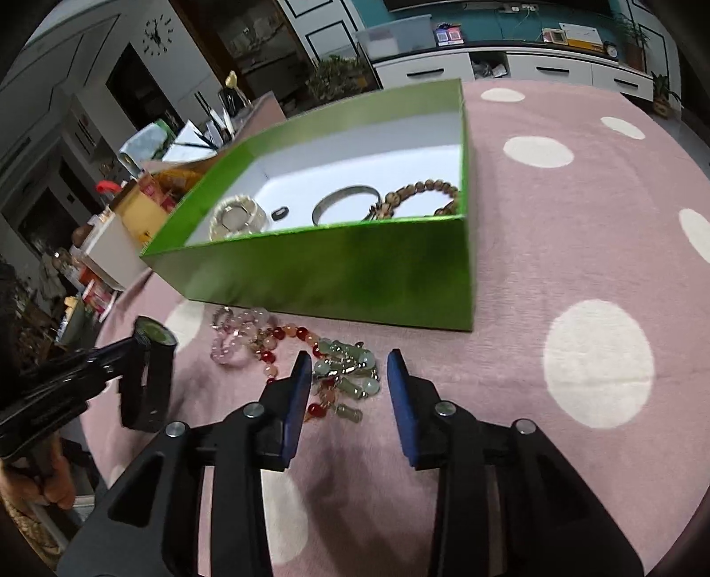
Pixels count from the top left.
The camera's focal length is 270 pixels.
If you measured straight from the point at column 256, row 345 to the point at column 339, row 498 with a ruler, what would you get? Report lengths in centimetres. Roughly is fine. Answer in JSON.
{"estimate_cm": 11}
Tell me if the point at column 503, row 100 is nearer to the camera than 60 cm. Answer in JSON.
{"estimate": true}
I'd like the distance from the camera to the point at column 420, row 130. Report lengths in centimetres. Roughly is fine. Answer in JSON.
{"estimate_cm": 23}
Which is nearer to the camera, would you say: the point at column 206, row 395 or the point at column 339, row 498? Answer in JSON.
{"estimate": "point at column 339, row 498"}
